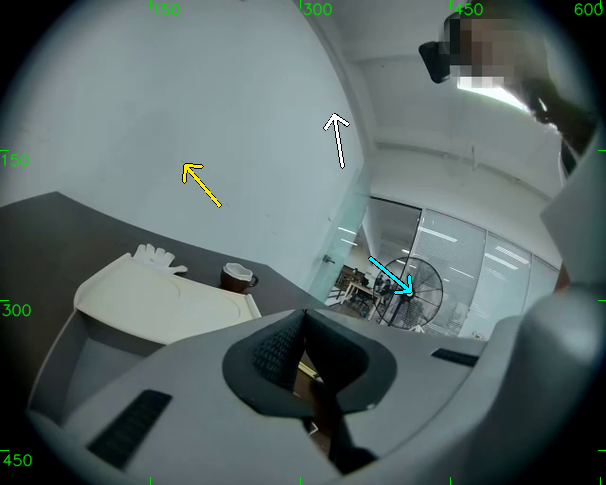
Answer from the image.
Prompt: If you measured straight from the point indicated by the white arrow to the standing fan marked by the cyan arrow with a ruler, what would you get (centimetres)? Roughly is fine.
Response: 203cm.

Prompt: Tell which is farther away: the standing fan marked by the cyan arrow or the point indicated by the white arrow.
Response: The standing fan marked by the cyan arrow.

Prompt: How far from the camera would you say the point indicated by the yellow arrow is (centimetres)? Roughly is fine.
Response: 47cm.

